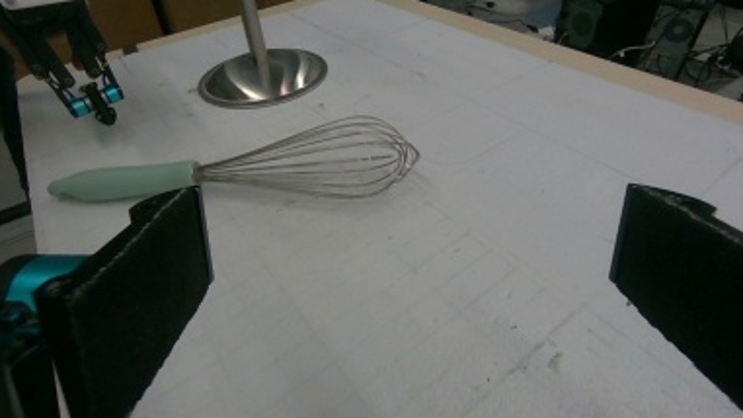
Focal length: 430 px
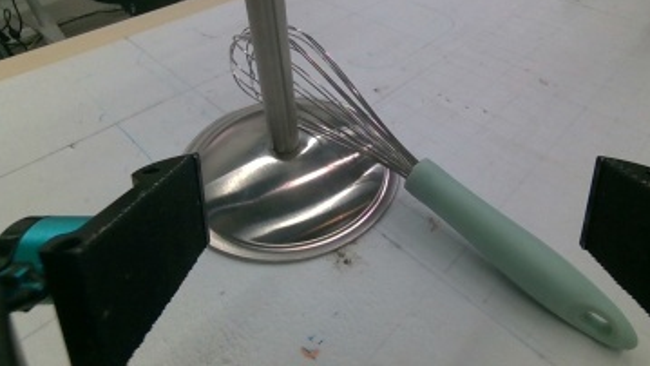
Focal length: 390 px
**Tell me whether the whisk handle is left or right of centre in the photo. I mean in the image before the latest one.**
left

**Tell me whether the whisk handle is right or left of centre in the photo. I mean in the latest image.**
right

